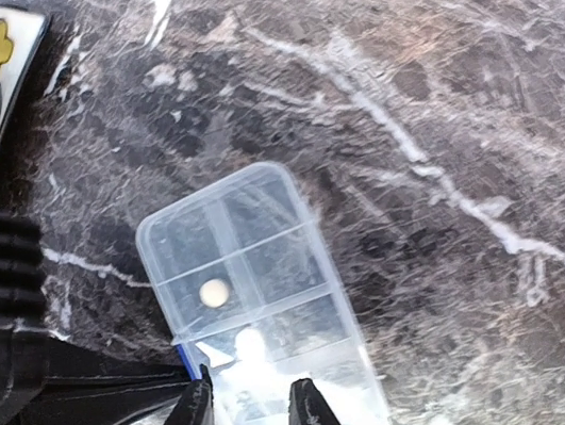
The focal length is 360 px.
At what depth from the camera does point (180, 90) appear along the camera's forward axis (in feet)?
0.502

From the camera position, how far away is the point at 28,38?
0.503 ft

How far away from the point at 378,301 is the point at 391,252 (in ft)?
0.066

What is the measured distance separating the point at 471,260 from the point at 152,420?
168mm

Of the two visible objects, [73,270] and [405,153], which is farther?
[73,270]

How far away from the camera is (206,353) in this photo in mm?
150

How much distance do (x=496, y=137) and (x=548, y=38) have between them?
0.058 metres

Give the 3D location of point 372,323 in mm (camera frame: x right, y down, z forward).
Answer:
(37, 44, 139)

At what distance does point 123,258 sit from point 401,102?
5.52 inches

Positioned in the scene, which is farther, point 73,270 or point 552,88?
point 73,270

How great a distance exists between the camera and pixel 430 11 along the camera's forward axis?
0.132 meters

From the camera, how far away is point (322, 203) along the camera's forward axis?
143 mm

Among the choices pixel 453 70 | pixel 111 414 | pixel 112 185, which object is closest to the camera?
pixel 111 414

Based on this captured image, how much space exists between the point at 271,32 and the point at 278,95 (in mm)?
30

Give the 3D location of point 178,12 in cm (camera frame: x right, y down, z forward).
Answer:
(-4.9, -9.7, 15.3)

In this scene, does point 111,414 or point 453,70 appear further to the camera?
point 453,70

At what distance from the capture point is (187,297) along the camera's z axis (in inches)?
6.01

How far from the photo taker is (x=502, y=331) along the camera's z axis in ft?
0.423

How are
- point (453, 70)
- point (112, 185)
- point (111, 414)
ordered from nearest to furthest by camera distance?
point (111, 414)
point (453, 70)
point (112, 185)

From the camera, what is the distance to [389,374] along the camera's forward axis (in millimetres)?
138

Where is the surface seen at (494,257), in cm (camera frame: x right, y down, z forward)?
(8.6, 1.8, 13.0)

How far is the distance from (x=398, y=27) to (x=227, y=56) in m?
0.075

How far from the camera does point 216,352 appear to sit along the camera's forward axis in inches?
5.89
